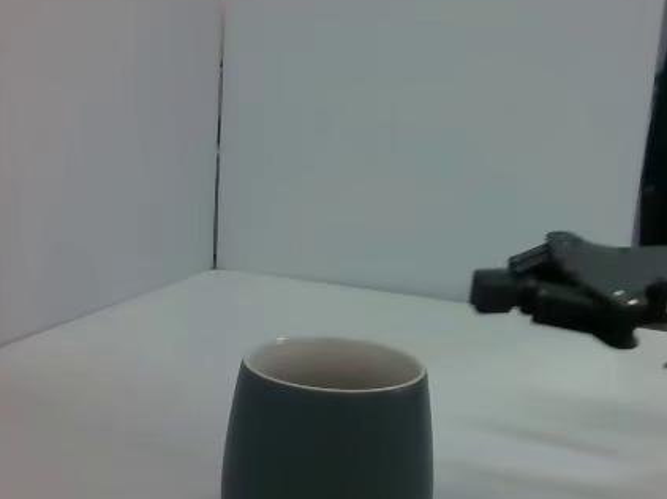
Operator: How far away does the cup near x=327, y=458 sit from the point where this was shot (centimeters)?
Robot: 38.8
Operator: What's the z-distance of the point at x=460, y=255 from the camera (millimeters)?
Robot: 912
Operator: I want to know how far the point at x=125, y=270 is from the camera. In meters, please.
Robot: 0.834
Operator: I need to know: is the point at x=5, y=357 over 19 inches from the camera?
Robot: yes
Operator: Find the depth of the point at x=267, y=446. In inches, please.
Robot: 15.5
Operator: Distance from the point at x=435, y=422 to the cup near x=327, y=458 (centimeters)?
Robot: 22.2
